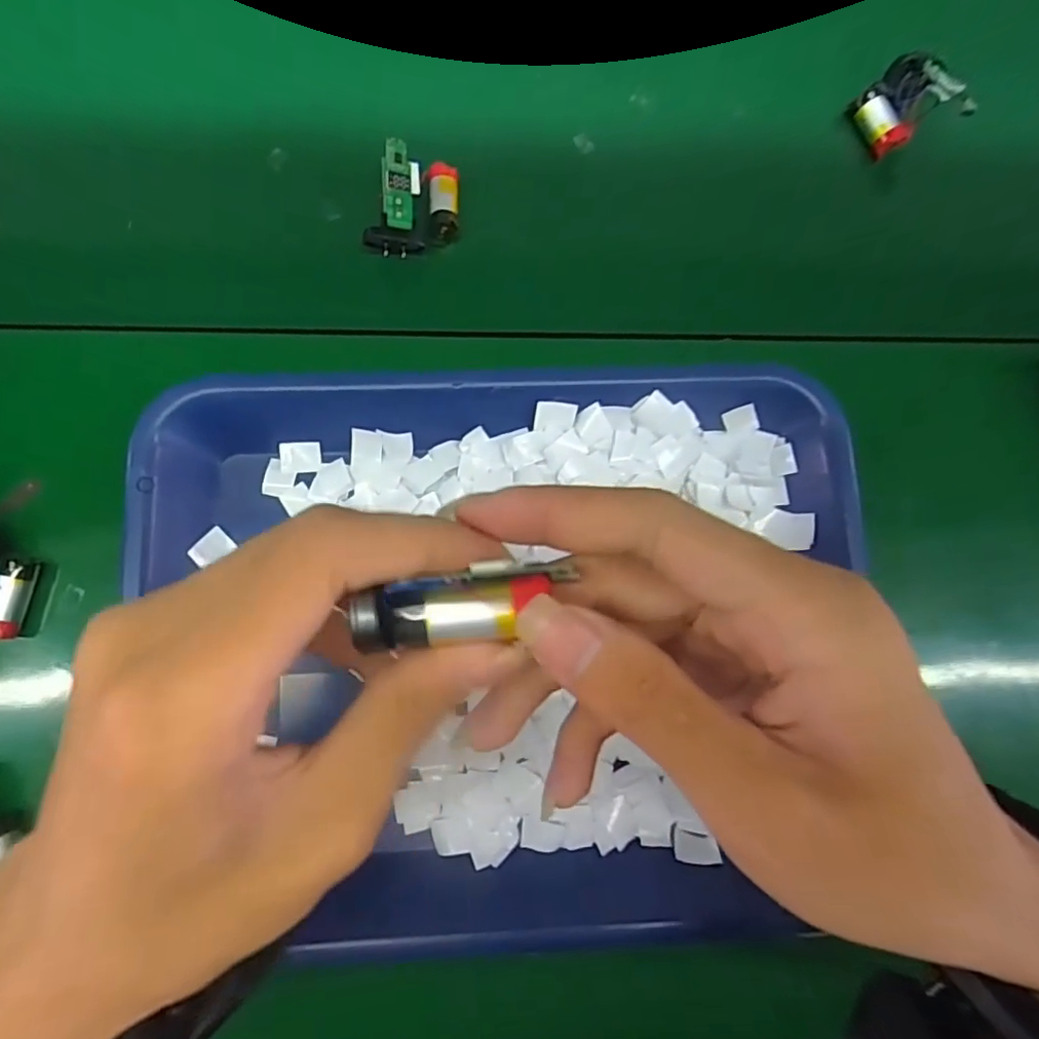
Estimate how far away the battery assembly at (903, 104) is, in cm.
33.4
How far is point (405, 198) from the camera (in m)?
0.30
